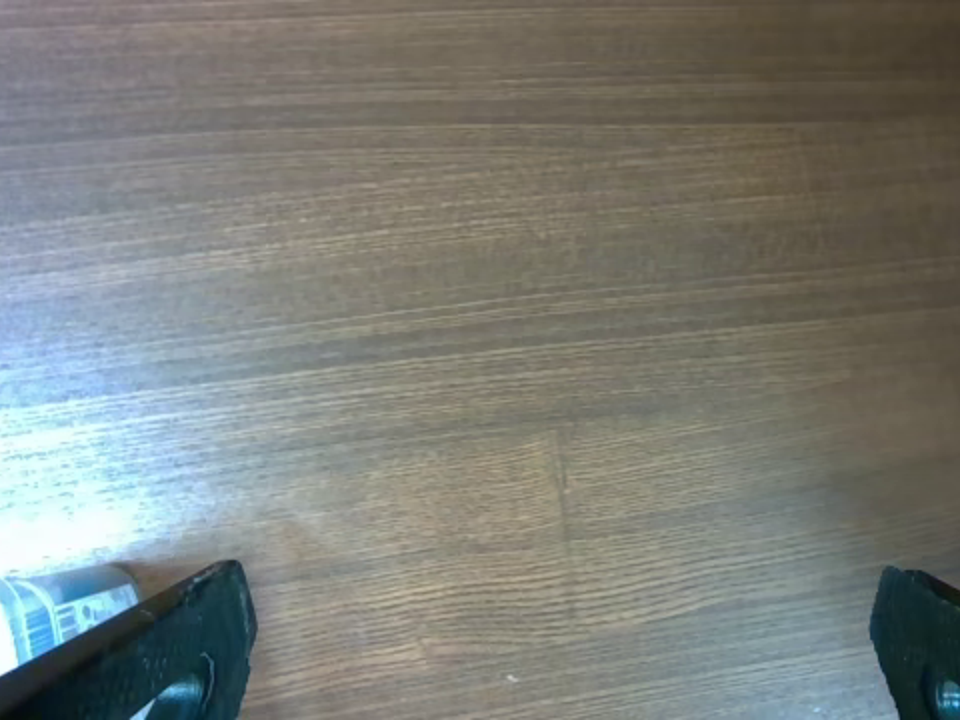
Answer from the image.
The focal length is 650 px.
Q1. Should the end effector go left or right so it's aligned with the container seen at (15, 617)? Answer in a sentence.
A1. The side of the gripper that the container seen at (15, 617) is on is the left.

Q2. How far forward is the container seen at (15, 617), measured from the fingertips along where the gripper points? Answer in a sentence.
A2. The approach depth from the fingertips to the container seen at (15, 617) is about 10 cm.

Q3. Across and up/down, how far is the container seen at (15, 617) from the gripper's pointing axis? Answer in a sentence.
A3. To line the gripper up with the container seen at (15, 617) in its own frame, it should move 20 cm to the left and 11 cm down.

